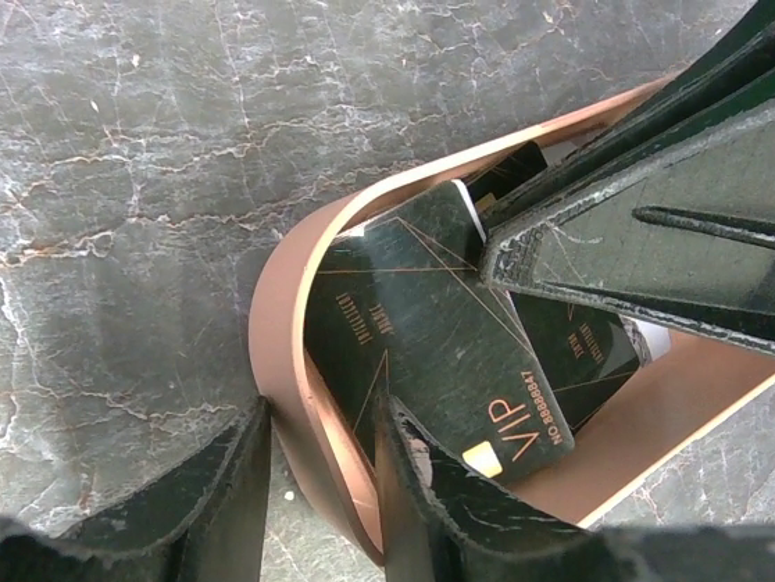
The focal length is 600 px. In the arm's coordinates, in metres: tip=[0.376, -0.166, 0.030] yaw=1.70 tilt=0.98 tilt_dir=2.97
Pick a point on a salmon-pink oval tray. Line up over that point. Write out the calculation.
Salmon-pink oval tray: pixel (284, 313)
Going straight down, the gripper lands at: (293, 404)
Offset right in the picture ~ -0.017 m
Offset up in the picture ~ 0.022 m
Picture right, in the arm's axes = (cos(yaw), sin(yaw)) = (cos(1.70), sin(1.70)) = (-0.129, 0.992)
Picture up, in the arm's axes = (-sin(yaw), cos(yaw)) = (-0.992, -0.129)
Move = offset right * picture right + offset up * picture up = -0.017 * (-0.129, 0.992) + 0.022 * (-0.992, -0.129) = (-0.020, -0.020) m
Goal = tip + move = (0.376, -0.166) + (-0.020, -0.020) = (0.356, -0.186) m
Distance to move = sqrt((-0.020)**2 + (-0.020)**2) = 0.028 m
Already lined up (within 0.02 m)? 0.028 >= 0.02, so no
